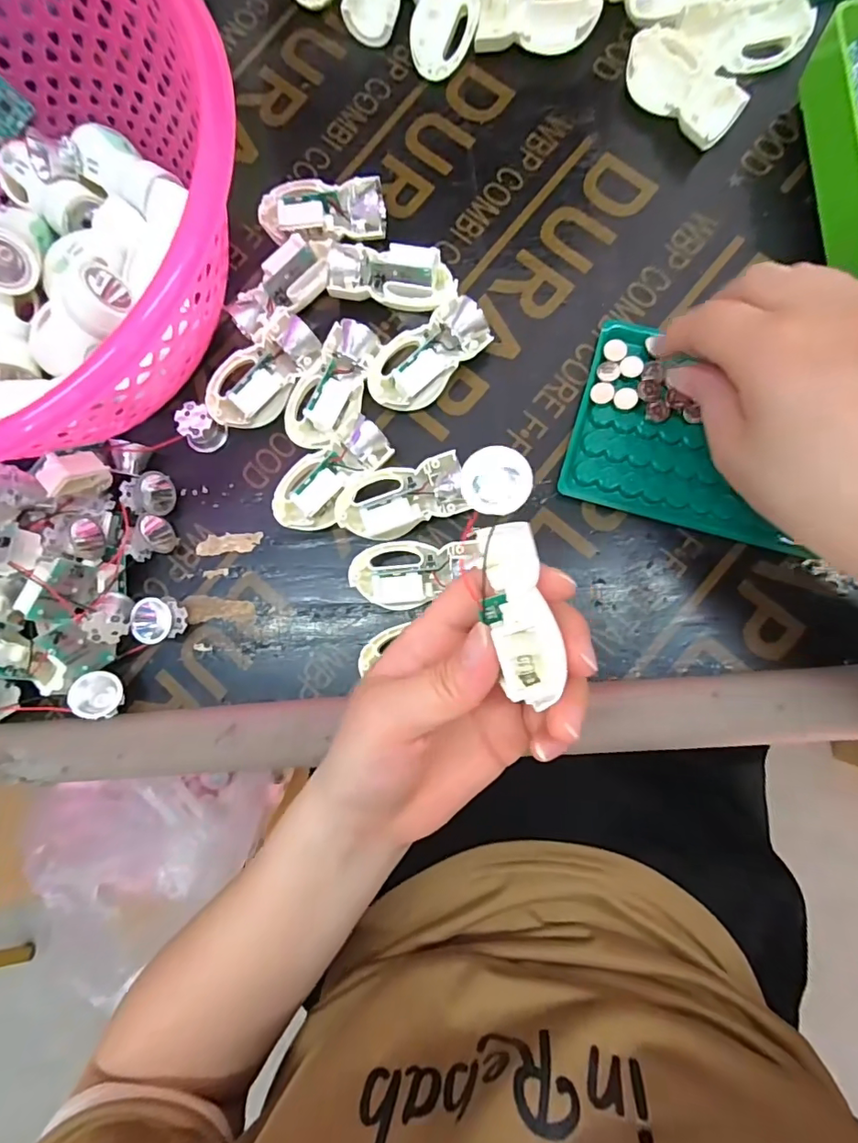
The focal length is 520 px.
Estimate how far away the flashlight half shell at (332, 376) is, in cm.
26.7
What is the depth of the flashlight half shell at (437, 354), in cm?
26.7
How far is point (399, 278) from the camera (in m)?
0.260
